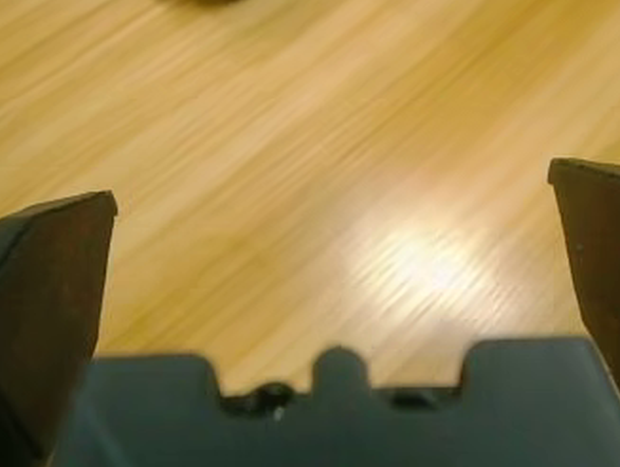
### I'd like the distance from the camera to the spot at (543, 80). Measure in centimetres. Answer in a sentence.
The spot at (543, 80) sits about 33.6 cm away.

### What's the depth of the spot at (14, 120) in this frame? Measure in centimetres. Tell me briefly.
27.4 cm or so.

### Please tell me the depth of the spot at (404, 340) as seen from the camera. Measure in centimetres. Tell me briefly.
Maybe 28.0 cm.

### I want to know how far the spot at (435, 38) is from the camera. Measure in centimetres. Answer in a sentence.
The spot at (435, 38) sits about 33.0 cm away.

